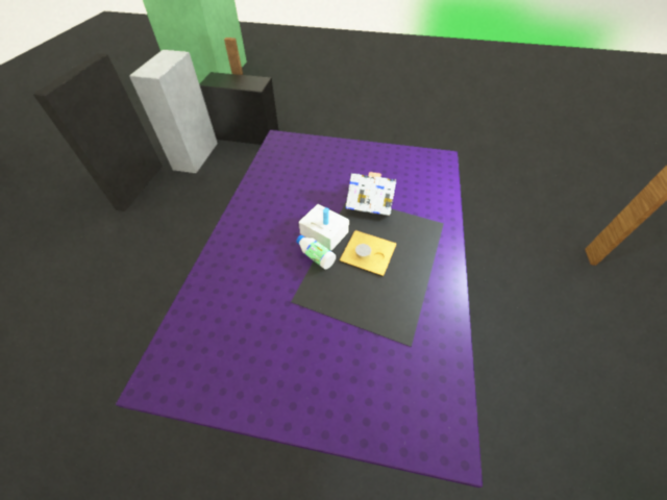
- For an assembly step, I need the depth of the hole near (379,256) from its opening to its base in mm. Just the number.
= 5
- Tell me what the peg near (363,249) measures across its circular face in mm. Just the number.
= 50
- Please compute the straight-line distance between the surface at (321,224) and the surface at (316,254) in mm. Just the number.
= 114
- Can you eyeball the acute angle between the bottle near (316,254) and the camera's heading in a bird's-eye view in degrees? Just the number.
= 48
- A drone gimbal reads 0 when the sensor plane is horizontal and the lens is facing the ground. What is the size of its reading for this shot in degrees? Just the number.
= 39
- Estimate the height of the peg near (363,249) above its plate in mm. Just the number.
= 15
